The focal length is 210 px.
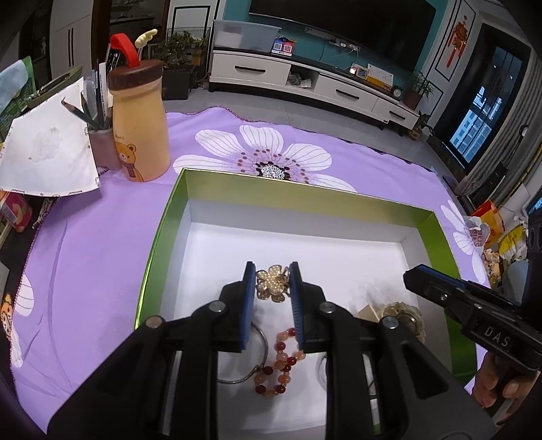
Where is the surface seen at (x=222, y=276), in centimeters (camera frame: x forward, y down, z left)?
(17.8, 5.6, 4.4)

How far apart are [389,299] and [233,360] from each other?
177 millimetres

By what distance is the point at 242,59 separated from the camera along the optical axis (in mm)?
1226

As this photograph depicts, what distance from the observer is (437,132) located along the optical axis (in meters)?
1.998

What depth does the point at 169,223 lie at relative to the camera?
0.433 feet

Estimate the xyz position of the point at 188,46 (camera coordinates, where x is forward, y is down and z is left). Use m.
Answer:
(1.159, -1.351, 0.659)

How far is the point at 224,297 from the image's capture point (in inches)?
3.45

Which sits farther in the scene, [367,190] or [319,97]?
[319,97]

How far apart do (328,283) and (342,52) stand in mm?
2068

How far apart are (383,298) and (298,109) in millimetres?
1640

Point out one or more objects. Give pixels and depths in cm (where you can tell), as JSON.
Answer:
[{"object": "bear bottle", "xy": [141, 125], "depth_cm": 17.3}, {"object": "silver bangle", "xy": [252, 362]}, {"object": "green-rimmed box", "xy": [162, 244], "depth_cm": 11.9}, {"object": "white paper sheet", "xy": [47, 159]}, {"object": "purple flowered cloth", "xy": [85, 254]}, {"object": "gold flower brooch", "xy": [271, 288], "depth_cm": 11.7}]

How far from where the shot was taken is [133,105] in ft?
0.506

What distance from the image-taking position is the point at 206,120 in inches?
12.68

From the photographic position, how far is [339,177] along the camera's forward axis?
31.3 cm

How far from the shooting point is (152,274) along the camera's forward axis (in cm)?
10.4

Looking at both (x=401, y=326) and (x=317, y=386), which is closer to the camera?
(x=401, y=326)

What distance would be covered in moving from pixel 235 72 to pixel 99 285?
1.660 m

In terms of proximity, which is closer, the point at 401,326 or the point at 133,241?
the point at 401,326
